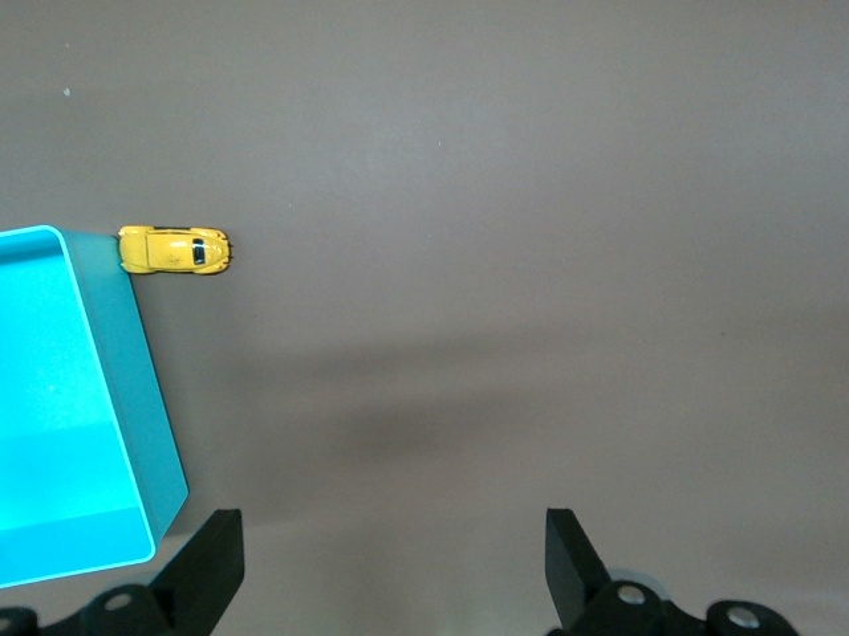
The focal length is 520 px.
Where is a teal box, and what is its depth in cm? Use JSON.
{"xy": [93, 482], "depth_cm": 58.5}
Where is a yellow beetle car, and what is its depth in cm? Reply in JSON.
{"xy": [199, 251], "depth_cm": 51.2}
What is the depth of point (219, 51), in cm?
50.0
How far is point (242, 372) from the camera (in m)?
0.57
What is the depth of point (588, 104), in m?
0.52
